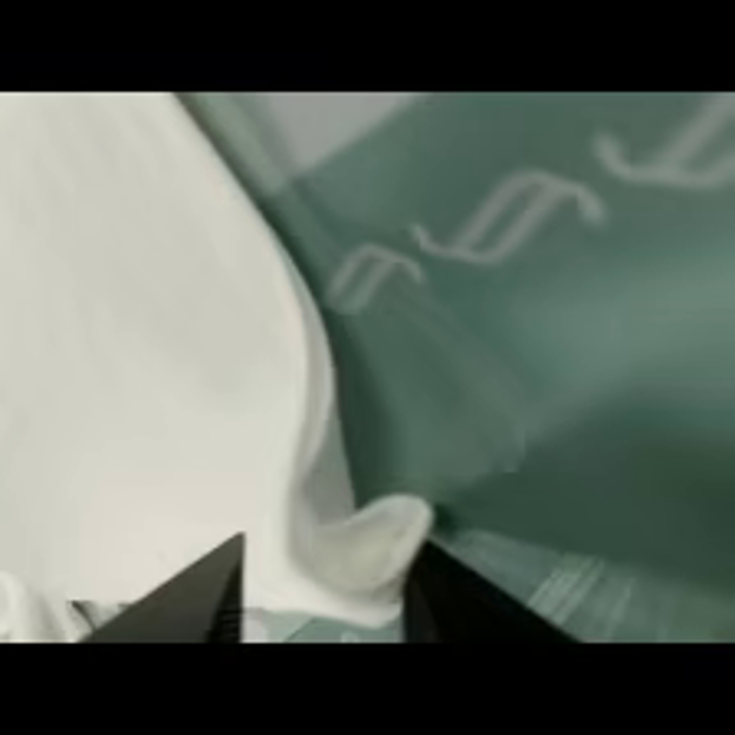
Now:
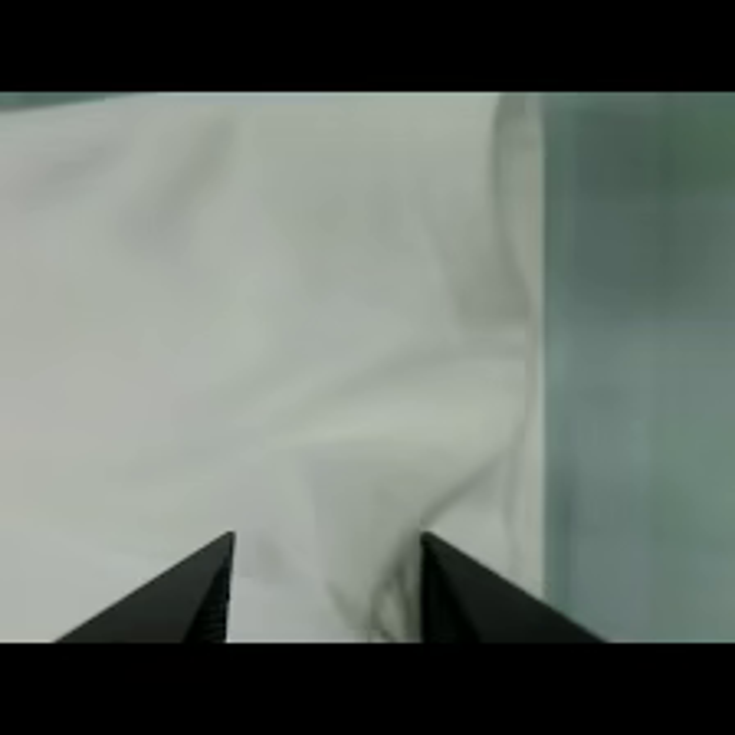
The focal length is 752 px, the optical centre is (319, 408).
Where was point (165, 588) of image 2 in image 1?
on the gripper
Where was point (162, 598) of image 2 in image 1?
on the gripper
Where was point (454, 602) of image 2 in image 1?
on the gripper
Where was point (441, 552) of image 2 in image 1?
on the gripper
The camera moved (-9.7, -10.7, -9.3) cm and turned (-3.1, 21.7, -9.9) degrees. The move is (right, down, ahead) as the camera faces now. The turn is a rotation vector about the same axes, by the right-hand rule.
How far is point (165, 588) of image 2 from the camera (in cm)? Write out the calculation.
Match in image 1: it moves with the camera, so can't triangulate
Estimated depth ≈ 15.4 cm
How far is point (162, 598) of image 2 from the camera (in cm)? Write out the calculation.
Match in image 1: it moves with the camera, so can't triangulate
Estimated depth ≈ 14.8 cm
